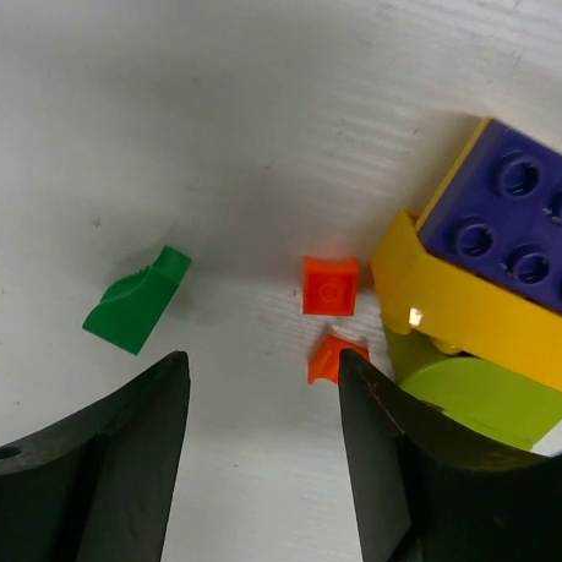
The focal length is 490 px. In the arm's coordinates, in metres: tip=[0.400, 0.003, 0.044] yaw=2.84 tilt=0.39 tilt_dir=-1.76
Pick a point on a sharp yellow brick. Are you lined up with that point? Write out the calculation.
Sharp yellow brick: at (500, 323)
Where the gripper would land: (266, 334)
Offset right in the picture ≈ 0.062 m
Offset up in the picture ≈ 0.024 m
Picture right, in the arm's axes = (cos(yaw), sin(yaw)) = (cos(2.84), sin(2.84)) = (-0.955, 0.297)
Picture up, in the arm's axes = (-sin(yaw), cos(yaw)) = (-0.297, -0.955)
Move = offset right × picture right + offset up × picture up = 0.062 × (-0.955, 0.297) + 0.024 × (-0.297, -0.955) = (-0.066, -0.005) m
New position = tip + move = (0.400, 0.003) + (-0.066, -0.005) = (0.334, -0.002) m
Length of the move = √((-0.066)² + (-0.005)²) = 0.066 m
Lined up (within 0.02 m)? 0.066 ≥ 0.02, so no
